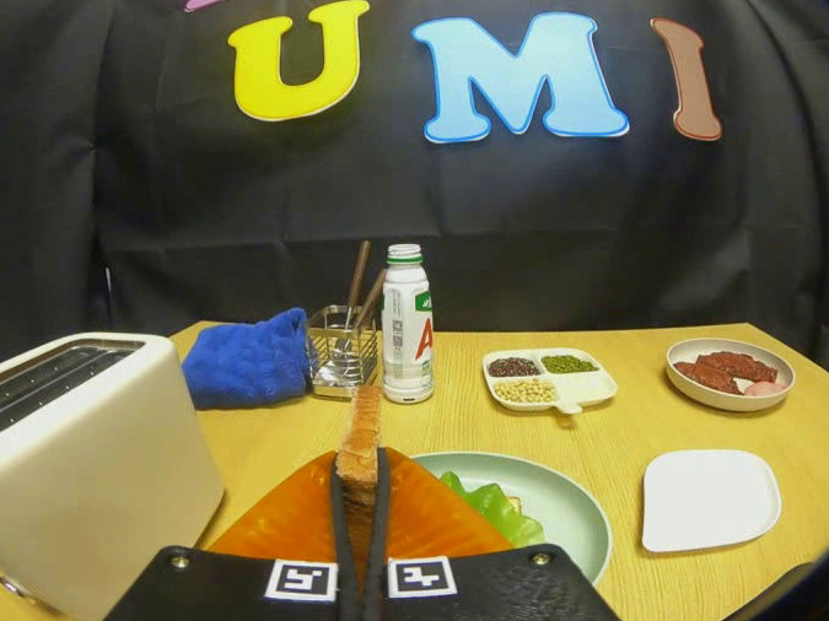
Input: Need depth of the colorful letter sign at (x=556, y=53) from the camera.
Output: 0.518 m
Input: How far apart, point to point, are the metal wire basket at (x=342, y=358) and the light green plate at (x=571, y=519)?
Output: 0.324 m
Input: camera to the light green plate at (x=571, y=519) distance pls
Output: 0.215 m
